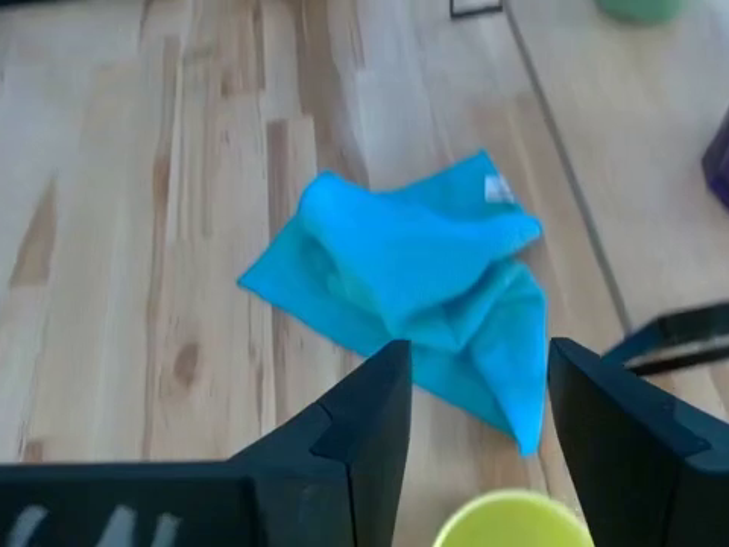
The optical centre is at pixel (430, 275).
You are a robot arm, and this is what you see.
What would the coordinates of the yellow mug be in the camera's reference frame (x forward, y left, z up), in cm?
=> 25.1, -3.7, -12.4
